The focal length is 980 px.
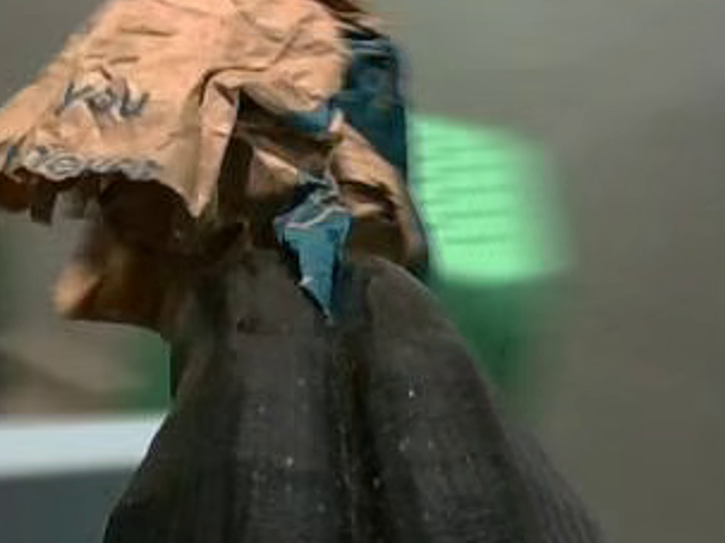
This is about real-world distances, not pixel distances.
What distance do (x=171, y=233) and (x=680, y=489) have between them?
0.995 meters

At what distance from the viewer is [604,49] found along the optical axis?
2.820 ft

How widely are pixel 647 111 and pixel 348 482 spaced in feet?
2.805

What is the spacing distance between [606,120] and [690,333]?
217 mm

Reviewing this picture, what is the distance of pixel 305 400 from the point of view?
2.76 inches

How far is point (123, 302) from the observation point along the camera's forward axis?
126 mm

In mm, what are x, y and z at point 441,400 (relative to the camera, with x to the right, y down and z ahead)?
(5, 9, 70)

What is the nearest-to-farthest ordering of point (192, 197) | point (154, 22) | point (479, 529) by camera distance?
point (479, 529) < point (192, 197) < point (154, 22)

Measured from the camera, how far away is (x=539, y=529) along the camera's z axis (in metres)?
0.064

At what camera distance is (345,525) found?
0.064 m

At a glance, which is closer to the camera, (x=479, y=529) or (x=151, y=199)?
(x=479, y=529)

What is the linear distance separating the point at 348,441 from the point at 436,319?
1.9cm

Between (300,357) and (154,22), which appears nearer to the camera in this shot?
(300,357)

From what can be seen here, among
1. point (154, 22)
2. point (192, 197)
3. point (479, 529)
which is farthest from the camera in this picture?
point (154, 22)

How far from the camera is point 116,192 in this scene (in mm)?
107

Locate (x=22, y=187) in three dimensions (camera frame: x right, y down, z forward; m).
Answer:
(-0.039, -0.010, 0.109)

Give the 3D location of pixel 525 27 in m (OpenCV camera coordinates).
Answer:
(0.141, -0.215, 0.866)

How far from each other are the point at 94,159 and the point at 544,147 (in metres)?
0.829

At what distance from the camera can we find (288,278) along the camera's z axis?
9.6 cm

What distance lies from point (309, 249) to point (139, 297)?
0.106ft

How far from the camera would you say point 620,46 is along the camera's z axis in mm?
856

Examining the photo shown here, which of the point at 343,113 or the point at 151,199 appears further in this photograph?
the point at 343,113

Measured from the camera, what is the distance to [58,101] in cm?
11.2
